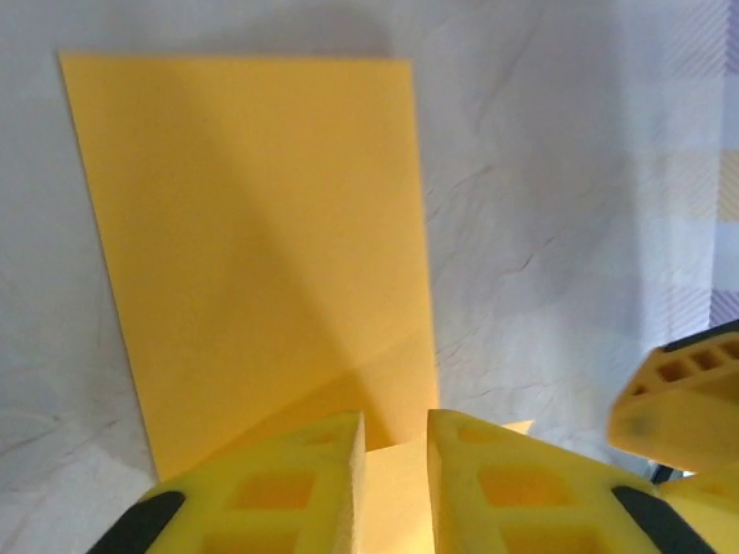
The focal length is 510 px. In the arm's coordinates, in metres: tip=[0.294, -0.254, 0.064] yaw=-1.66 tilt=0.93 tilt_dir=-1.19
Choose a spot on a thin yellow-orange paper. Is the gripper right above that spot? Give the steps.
Thin yellow-orange paper: at (253, 181)
Spot straight below the gripper: (244, 380)
Error right in the image ≈ 0.003 m
Error up in the image ≈ 0.048 m
Image right, in the arm's axes = (cos(yaw), sin(yaw)) = (cos(-1.66), sin(-1.66)) = (-0.089, -0.996)
Image up, in the arm's axes = (-sin(yaw), cos(yaw)) = (0.996, -0.089)
Move = error right * image right + error up * image up = 0.003 * (-0.089, -0.996) + 0.048 * (0.996, -0.089) = (0.048, -0.007) m
Goal = tip + move = (0.294, -0.254) + (0.048, -0.007) = (0.342, -0.261) m
Distance to move = sqrt(0.048^2 + (-0.007)^2) = 0.049 m
Lined up (within 0.02 m)? 0.049 >= 0.02, so no
